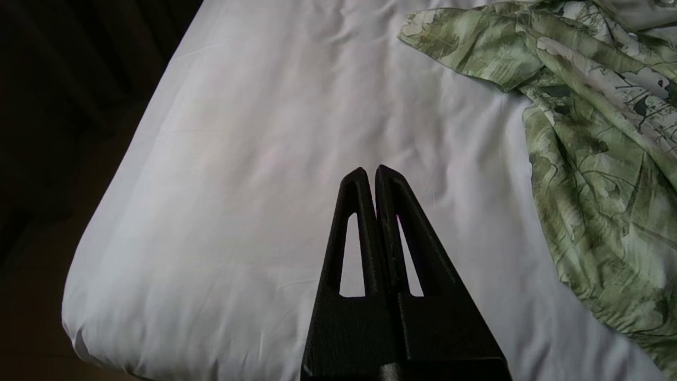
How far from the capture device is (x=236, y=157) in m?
0.391

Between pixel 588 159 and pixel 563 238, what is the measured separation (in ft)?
0.261

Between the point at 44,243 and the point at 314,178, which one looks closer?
the point at 314,178

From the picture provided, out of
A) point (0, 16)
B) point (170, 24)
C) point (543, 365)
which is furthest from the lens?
point (170, 24)

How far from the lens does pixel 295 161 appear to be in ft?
1.287

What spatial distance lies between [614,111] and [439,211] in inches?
7.51

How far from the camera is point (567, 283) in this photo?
1.032ft

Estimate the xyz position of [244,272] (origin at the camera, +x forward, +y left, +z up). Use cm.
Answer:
(32.1, 7.9, -6.9)

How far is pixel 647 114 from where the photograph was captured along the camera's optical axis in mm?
385

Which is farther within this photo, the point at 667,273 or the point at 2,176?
the point at 2,176

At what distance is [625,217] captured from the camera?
1.016 ft

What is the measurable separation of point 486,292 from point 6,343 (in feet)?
4.317

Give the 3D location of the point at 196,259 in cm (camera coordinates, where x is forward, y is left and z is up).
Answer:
(32.6, 12.1, -5.9)

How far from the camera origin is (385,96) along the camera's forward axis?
463mm

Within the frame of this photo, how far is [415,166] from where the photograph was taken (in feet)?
1.300

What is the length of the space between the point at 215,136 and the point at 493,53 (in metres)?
0.336

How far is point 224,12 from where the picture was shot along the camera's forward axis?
0.574 m

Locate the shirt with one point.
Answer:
(599, 128)
